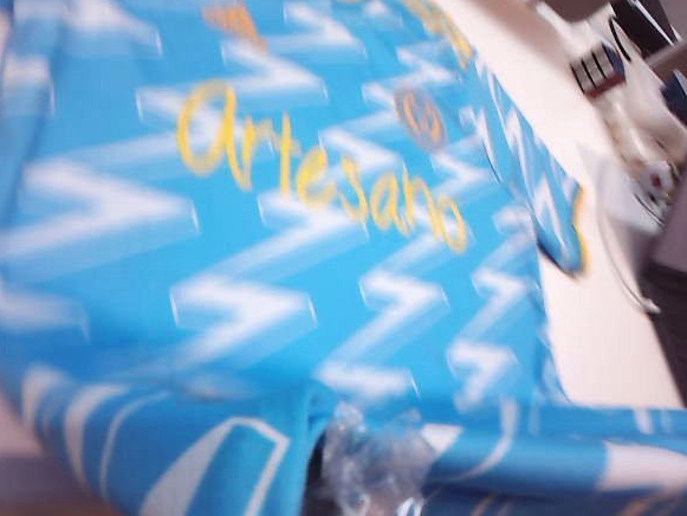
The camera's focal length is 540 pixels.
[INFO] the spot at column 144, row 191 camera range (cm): 30
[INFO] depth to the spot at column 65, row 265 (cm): 25
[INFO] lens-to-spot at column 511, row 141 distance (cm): 63
